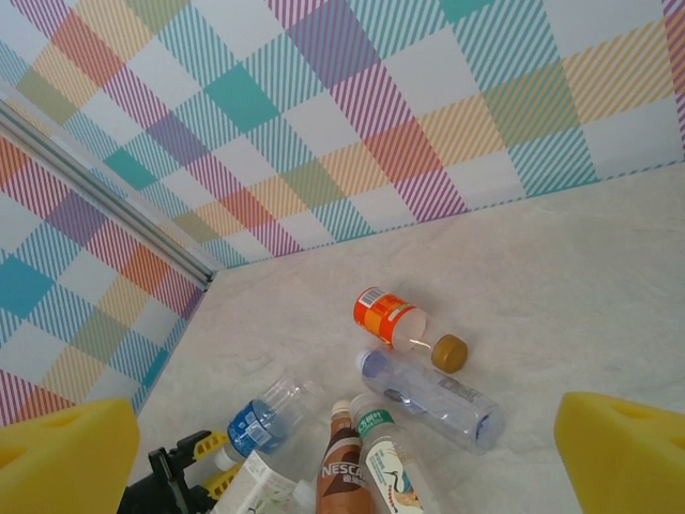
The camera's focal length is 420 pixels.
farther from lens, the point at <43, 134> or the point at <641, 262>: The point at <43, 134>.
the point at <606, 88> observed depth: 0.451 m.
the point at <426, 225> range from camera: 0.664 m.
